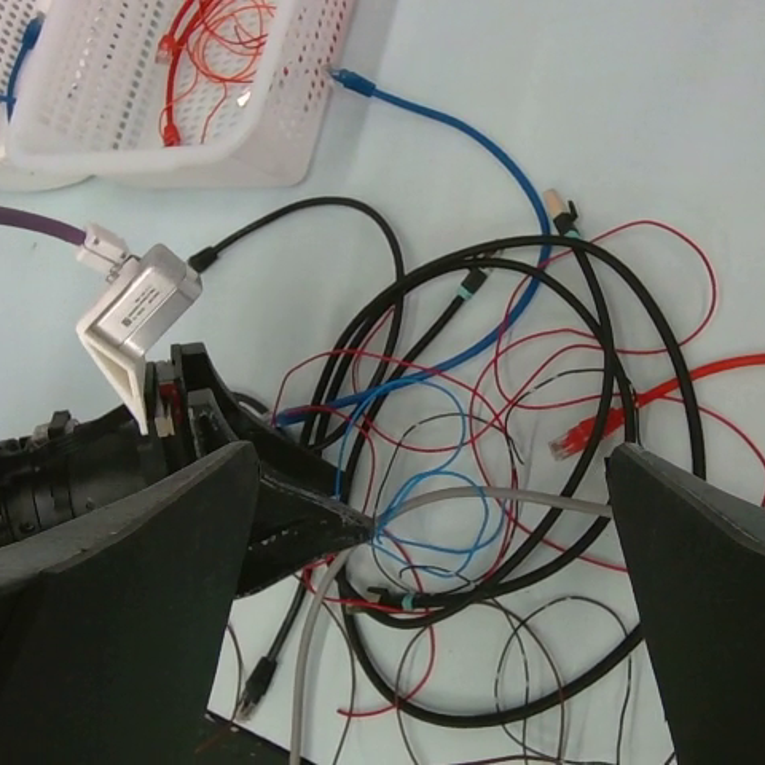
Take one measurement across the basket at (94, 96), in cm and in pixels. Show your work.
Physical size: about 25.0 cm
Edge pixels: (23, 94), (329, 94)
Apparent size = 329 - 23 = 306 px
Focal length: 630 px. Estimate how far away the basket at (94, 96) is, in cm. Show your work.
Distance from the camera = focal length * physical size / apparent size = 630 * 25.0 / 306 = 51.5 cm
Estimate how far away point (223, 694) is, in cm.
41.8
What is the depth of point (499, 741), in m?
0.341
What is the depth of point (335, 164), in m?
0.485
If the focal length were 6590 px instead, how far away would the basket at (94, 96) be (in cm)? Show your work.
Distance from the camera = focal length * physical size / apparent size = 6590 * 25.0 / 306 = 538.4 cm
